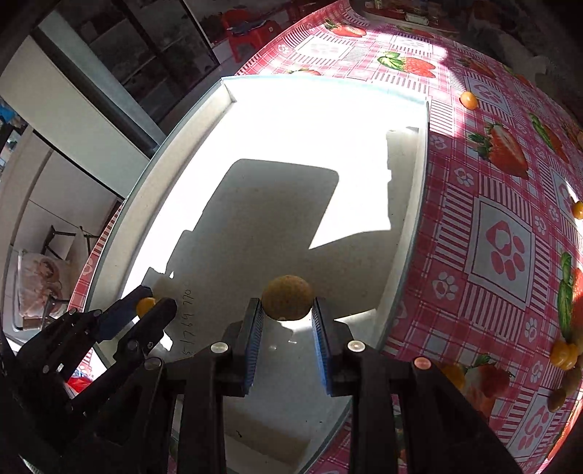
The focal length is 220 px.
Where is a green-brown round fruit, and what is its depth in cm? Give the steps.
Location: (288, 296)
Endpoints: (261, 297), (314, 297)
Apparent size = 314 − 261 = 53 px
True size ≈ 2.8 cm
Depth = focal length × true size / apparent size = 220 × 2.8 / 53 = 11.6 cm
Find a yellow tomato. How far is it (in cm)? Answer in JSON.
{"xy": [144, 305], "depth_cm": 13.3}
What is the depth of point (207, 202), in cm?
16.8
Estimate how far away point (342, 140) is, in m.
0.159
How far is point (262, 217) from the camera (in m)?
0.151
